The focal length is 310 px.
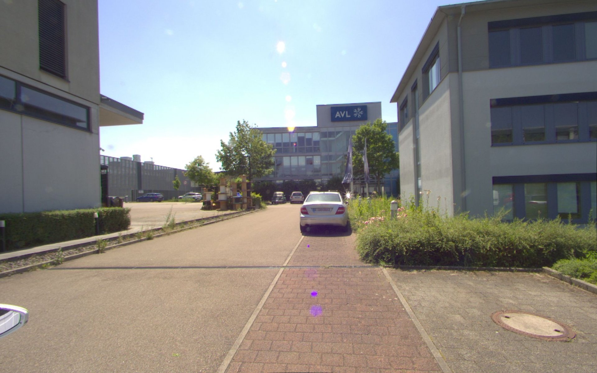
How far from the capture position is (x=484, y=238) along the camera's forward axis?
598 cm

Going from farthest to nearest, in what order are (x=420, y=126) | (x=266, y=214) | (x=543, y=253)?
(x=266, y=214) > (x=420, y=126) > (x=543, y=253)

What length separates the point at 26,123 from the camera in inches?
361

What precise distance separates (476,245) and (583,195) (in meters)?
10.9

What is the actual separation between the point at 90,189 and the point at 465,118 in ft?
50.8

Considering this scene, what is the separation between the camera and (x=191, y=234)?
11.6m

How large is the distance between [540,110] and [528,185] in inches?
122

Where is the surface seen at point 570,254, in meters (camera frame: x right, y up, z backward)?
(4.91, -1.08, -5.52)

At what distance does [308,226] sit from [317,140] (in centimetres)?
3899

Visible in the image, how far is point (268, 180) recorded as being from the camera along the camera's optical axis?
4822 centimetres

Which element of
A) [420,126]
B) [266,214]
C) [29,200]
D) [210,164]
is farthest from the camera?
[210,164]

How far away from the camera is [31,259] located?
21.5ft

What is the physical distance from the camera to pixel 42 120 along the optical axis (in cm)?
970

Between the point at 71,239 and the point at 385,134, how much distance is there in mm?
36469

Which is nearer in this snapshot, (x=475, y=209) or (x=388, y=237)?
(x=388, y=237)

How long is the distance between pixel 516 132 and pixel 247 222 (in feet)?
42.5

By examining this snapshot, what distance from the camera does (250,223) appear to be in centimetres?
1501

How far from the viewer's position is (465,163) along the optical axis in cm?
1303

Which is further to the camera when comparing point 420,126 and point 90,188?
point 420,126

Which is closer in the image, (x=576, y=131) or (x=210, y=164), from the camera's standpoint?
(x=576, y=131)

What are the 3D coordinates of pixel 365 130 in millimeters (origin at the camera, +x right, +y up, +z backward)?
(8570, 7622, -39295)

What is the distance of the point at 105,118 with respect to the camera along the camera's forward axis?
1401 centimetres

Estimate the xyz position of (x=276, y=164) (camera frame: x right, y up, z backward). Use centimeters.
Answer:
(-357, 424, -4845)
